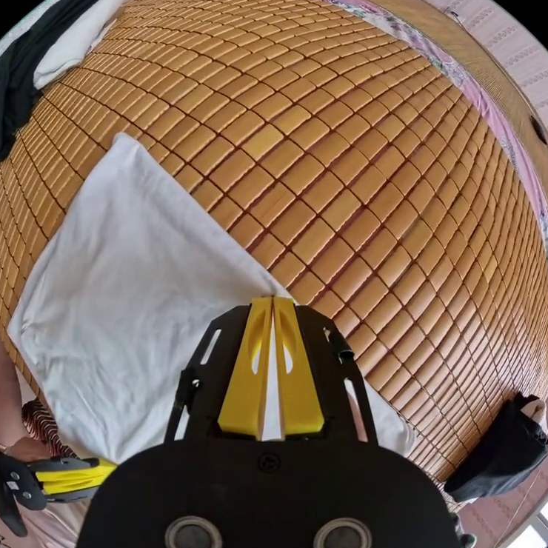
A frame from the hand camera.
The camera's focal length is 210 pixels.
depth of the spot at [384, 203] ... 16cm
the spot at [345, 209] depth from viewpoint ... 16cm
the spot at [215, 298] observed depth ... 15cm
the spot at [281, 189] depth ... 16cm
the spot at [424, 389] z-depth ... 15cm
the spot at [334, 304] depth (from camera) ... 16cm
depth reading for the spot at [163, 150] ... 15cm
